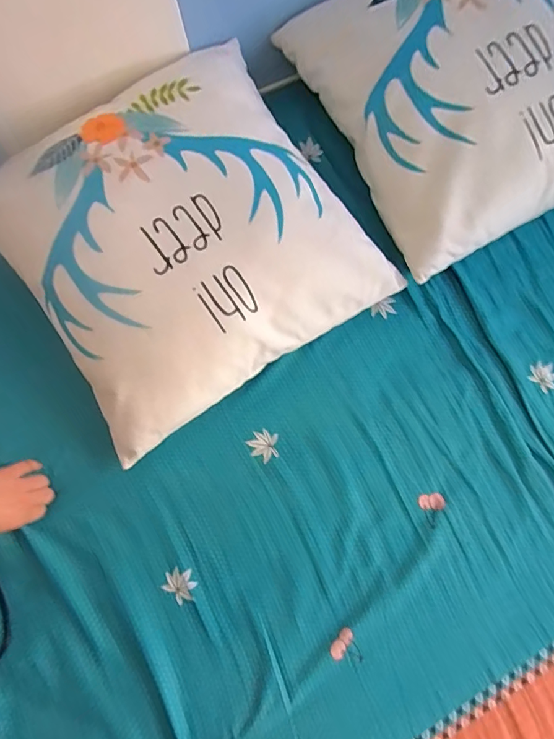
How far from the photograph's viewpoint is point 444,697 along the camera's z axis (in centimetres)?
44.0

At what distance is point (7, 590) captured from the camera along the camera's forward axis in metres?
0.51

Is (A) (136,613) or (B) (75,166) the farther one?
(B) (75,166)

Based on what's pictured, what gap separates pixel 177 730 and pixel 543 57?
0.89 meters

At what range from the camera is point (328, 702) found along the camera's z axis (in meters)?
0.45

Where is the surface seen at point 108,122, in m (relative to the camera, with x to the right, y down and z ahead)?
(-0.194, -0.281, 0.589)

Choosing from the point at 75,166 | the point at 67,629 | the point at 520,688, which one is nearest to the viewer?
the point at 520,688

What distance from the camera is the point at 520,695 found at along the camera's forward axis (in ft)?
1.41

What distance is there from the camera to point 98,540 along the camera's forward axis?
52.5 centimetres

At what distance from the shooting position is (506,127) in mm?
552

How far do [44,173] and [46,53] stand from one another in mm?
167

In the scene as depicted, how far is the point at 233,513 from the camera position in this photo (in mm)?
535

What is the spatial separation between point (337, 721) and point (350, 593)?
137mm

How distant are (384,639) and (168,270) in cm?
48.8

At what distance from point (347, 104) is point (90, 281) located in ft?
1.26

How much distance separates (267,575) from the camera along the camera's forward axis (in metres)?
0.50

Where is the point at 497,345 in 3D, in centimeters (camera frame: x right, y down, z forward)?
(29.8, -2.8, 58.6)

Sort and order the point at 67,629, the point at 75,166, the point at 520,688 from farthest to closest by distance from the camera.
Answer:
the point at 75,166, the point at 67,629, the point at 520,688

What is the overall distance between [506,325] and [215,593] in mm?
508

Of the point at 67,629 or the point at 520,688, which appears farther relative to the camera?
the point at 67,629

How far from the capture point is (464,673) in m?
0.45

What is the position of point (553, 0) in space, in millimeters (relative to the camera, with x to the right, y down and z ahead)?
(344, -447, 593)
